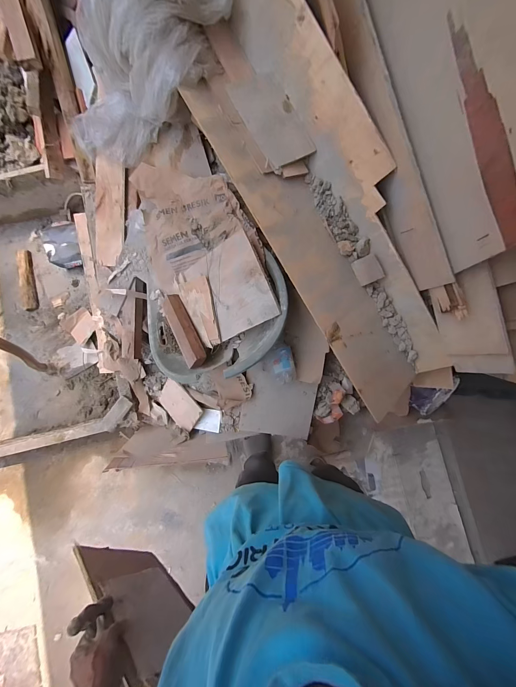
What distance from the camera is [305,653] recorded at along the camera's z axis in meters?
0.162

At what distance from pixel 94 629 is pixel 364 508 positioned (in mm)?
548

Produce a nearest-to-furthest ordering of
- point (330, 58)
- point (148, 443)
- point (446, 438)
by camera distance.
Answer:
1. point (330, 58)
2. point (148, 443)
3. point (446, 438)

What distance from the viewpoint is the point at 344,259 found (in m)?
0.794

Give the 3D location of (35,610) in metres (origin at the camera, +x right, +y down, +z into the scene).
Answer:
(-1.077, 1.294, 1.335)

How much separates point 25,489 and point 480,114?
211.0 cm

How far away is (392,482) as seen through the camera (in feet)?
4.077

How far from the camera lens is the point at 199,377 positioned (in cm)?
105.6

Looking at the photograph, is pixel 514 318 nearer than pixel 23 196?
Yes

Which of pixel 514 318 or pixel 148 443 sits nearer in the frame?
pixel 514 318

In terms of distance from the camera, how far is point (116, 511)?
135.7 centimetres

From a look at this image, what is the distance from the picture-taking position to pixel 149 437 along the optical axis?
1.179 metres

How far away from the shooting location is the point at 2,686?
1.261m

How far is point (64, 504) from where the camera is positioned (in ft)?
4.578

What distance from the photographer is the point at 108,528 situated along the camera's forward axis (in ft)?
4.377

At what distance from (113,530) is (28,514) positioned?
450 mm

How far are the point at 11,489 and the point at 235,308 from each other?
1547 millimetres

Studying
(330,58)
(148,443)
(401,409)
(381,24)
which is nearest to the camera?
(381,24)

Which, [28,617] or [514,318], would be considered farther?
[28,617]

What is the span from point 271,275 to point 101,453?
1292 millimetres

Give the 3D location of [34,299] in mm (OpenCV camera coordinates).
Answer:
(-1175, -233, 1454)

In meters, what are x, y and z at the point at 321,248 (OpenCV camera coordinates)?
(0.178, -0.265, 0.771)

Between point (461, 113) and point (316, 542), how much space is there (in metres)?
0.726
